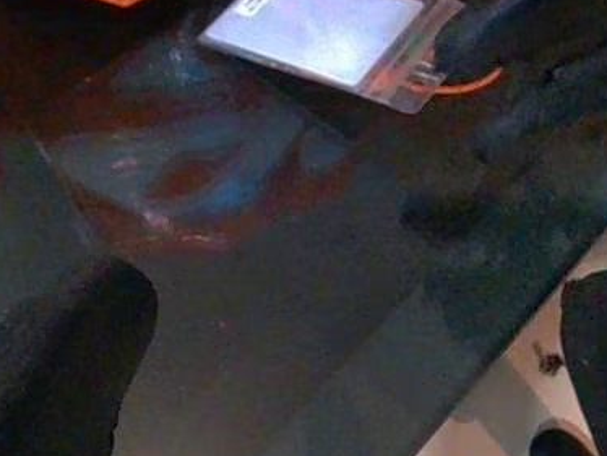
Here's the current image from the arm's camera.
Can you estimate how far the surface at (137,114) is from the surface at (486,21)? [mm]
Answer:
154 millimeters
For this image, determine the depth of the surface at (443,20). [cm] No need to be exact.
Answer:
28 centimeters
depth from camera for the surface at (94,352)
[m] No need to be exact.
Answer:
0.08 meters
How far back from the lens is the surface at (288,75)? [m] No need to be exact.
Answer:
0.30 meters
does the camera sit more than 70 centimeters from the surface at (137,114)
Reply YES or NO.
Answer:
NO
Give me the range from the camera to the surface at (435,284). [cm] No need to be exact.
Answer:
25 centimeters
